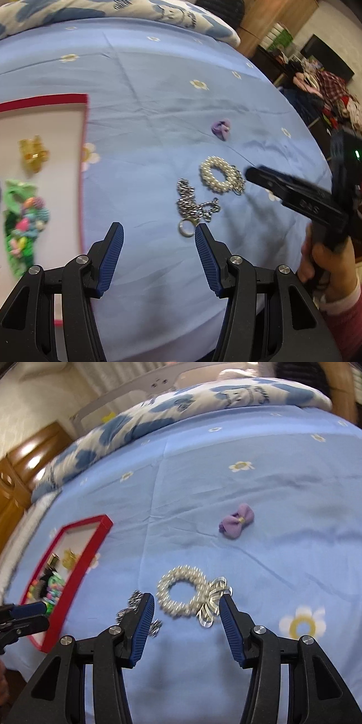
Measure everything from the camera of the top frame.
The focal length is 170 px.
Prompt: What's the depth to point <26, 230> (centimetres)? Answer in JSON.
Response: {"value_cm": 10.6}

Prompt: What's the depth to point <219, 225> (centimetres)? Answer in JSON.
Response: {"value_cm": 21.9}

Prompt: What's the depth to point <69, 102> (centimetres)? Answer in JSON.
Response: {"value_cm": 20.3}

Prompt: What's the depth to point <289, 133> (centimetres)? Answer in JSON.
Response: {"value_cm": 49.7}

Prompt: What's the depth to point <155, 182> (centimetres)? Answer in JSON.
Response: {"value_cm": 21.3}

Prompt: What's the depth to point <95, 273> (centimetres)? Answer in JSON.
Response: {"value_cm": 6.4}

